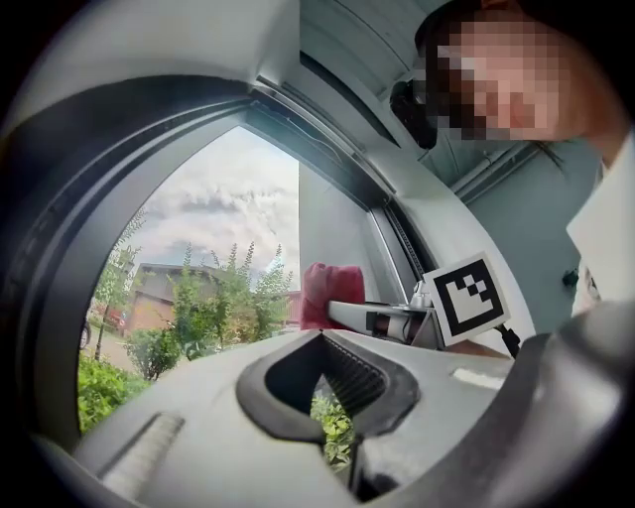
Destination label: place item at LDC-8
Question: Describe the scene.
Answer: A fisheye view looks over a pale surface with a dark-rimmed opening, next to a large window. Green bushes, a building and a cloudy sky are visible outside. A reddish-pink object and a black-and-white square marker sit near the middle, and a person with a blurred face leans in at the upper right.

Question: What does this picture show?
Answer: It shows a wide-angle view of a gripper-like device by a window, with greenery outside and a person leaning in nearby.

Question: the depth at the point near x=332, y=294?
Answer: Estimated at 7.7 in.

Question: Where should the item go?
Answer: To LDC-8

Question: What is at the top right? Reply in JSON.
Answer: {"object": "person with a pixelated face"}

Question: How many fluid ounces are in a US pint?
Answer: There are 16 US fluid ounces in a US pint.

